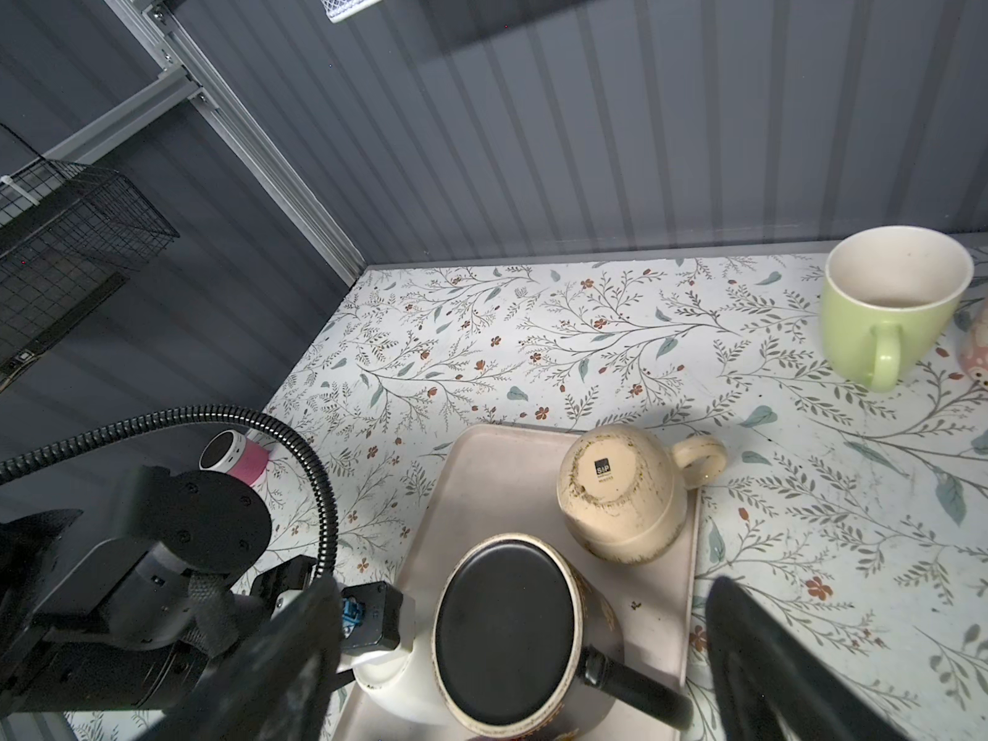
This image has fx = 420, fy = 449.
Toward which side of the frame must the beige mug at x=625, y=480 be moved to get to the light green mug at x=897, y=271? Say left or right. right
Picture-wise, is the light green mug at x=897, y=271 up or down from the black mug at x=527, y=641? up
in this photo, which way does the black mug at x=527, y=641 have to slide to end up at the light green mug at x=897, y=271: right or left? right
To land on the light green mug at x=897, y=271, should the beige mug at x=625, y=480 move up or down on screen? up
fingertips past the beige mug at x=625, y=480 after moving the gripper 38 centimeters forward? yes
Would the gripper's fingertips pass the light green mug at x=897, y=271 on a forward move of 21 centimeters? no
